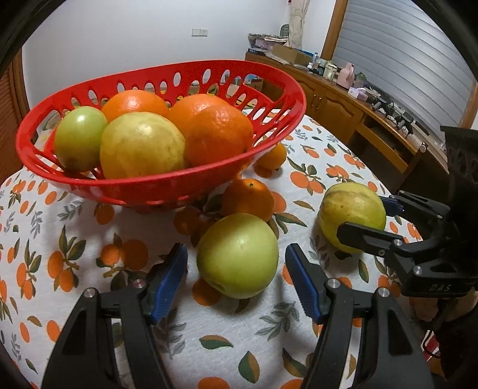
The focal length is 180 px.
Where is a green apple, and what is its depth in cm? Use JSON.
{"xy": [237, 255], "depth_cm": 9.1}
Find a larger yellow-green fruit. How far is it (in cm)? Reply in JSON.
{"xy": [352, 216], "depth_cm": 11.9}
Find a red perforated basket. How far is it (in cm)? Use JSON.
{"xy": [167, 182], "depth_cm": 6.6}
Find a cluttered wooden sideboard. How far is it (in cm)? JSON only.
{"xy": [343, 101], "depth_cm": 98.8}
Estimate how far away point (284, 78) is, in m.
0.150
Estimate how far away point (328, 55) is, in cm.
122.0
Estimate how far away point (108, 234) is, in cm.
12.8
